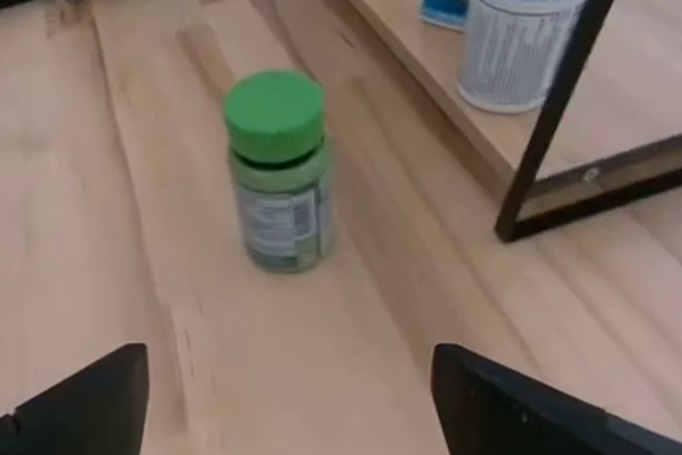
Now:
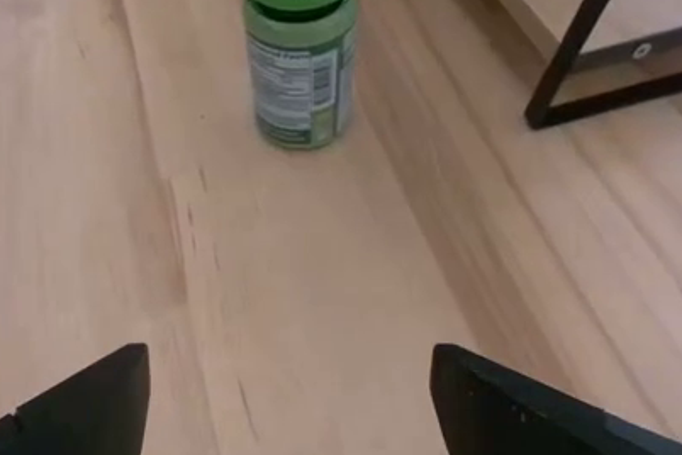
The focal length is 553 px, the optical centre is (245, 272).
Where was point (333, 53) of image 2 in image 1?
[310, 193]
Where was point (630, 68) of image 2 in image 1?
[585, 186]
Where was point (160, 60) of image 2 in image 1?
[156, 188]
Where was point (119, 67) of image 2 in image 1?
[118, 196]
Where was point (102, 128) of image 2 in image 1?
[104, 256]
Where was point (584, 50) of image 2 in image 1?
[539, 174]
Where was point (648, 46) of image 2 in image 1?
[596, 170]
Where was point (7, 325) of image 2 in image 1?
out of view
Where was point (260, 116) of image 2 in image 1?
[250, 245]
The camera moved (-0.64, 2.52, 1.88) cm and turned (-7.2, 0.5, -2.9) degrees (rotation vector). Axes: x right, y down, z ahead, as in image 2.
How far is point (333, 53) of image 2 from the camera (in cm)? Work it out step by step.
Same point in image 1: (310, 193)
Lens distortion: small
Corrected for the turn = (310, 193) rotated by (7.2, -0.5, 2.9) degrees = (313, 124)
Shift in y = 124 − 53 = 71 px
Pixels from centre = 124 − 272 = -148 px
Depth = (focal length × move down − pixels from centre × move ahead) ÷ shift = (553 × 2.52 − (-148) × 1.88) ÷ 71 = (1393.56 − (-278.24)) ÷ 71 = 1671.8 ÷ 71 = 23.5 cm
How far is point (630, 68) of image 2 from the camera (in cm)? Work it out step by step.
Same point in image 1: (585, 186)
Lens distortion: small
Corrected for the turn = (585, 186) rotated by (7.2, -0.5, 2.9) degrees = (593, 132)
Shift in y = 132 − 68 = 64 px
Pixels from centre = 132 − 272 = -140 px
Depth = (focal length × move down − pixels from centre × move ahead) ÷ shift = (553 × 2.52 − (-140) × 1.88) ÷ 64 = (1393.56 − (-263.2)) ÷ 64 = 1656.76 ÷ 64 = 25.9 cm
